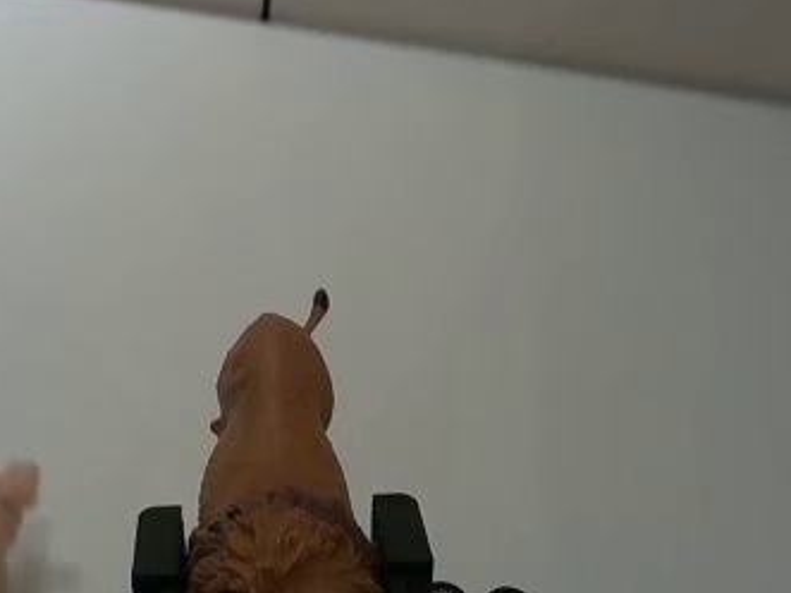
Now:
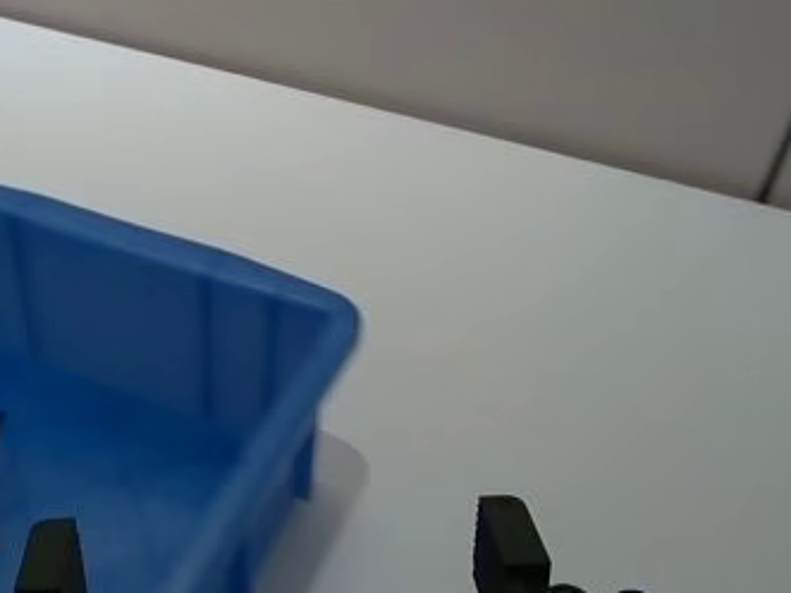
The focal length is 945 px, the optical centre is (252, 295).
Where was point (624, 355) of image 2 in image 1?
[104, 165]
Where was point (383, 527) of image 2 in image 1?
out of view
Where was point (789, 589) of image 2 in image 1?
[220, 341]
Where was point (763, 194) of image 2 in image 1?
[264, 14]
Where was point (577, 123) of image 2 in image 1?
out of view
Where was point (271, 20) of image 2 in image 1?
out of view
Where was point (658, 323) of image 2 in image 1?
[141, 134]
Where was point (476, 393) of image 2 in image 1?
out of view
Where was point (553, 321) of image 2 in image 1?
[38, 143]
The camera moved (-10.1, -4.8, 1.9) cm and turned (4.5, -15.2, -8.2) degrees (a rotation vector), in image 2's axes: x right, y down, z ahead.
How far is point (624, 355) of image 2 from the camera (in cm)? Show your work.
In image 1: (104, 165)
Lens distortion: small
Without the rotation = (104, 165) rotated by (-4.5, 15.2, 8.2) degrees = (370, 239)
Disparity in x = 370 - 624 = -254 px
Pixels from centre = 370 - 252 = 118 px
Depth = (focal length × move right - pixels from centre × move ahead) / disparity = (945 × (-10.1) - 118 × 1.9) / (-254) = (-9544.5 - 224.2) / (-254) = -9768.7 / (-254) = 38.5 cm
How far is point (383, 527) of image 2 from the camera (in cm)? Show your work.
In image 1: out of view, so can't triangulate
Estimated depth ≈ 31.2 cm
